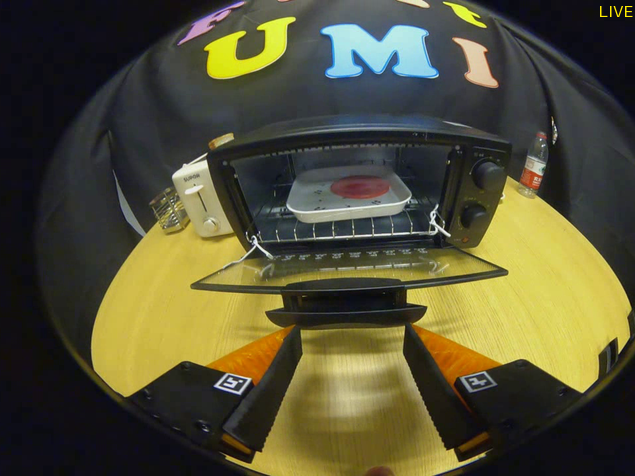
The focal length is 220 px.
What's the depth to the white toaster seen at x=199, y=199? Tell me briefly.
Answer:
Maybe 336 mm.
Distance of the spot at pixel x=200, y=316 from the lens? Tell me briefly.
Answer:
The camera is 250 mm from the spot at pixel x=200, y=316.
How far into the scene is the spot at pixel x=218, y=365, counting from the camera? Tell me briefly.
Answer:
It's 87 mm away.
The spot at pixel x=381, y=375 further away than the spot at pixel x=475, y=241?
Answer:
No
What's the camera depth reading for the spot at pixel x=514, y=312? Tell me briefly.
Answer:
164 mm or so.
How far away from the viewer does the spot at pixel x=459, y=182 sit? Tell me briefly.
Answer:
I'd say 199 mm.
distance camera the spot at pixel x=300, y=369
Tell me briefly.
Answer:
Its depth is about 177 mm.
